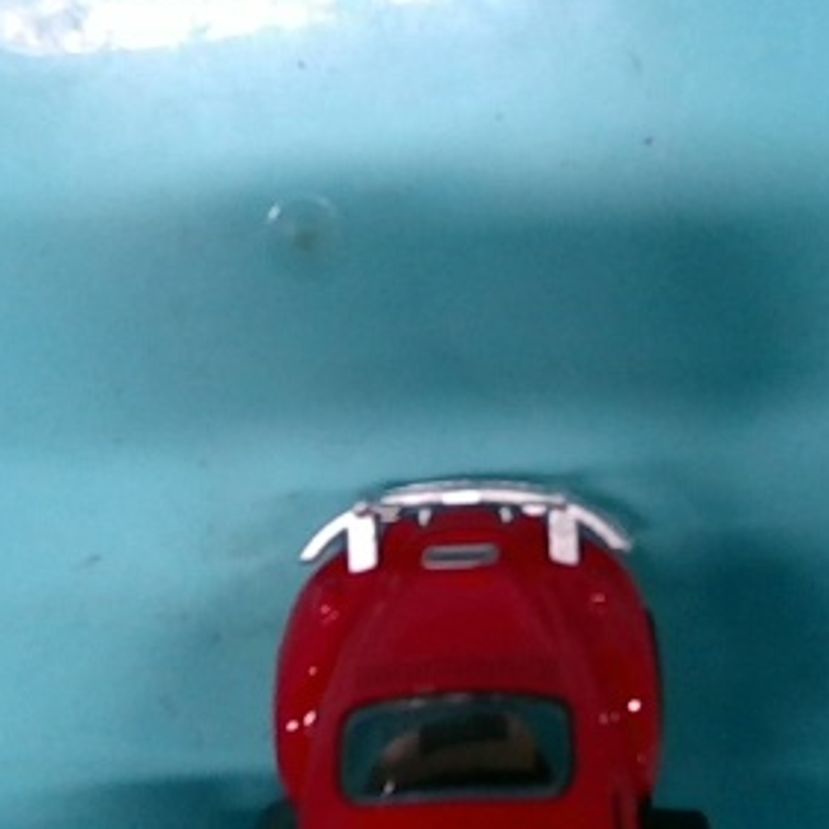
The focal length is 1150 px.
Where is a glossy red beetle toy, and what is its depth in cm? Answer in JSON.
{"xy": [464, 706], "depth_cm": 12.6}
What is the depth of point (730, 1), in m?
0.142
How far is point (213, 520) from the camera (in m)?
0.154
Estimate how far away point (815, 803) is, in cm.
17.6
